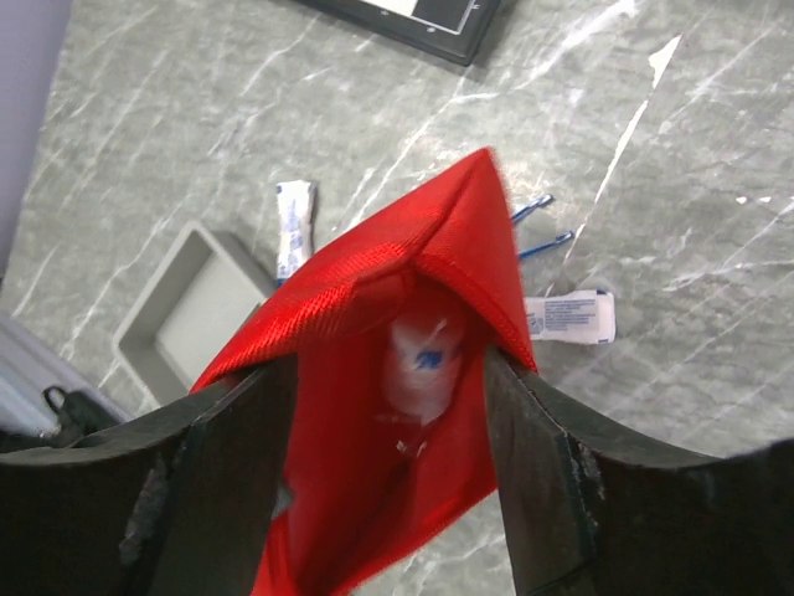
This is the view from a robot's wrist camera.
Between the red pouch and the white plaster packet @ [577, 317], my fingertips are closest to the red pouch.
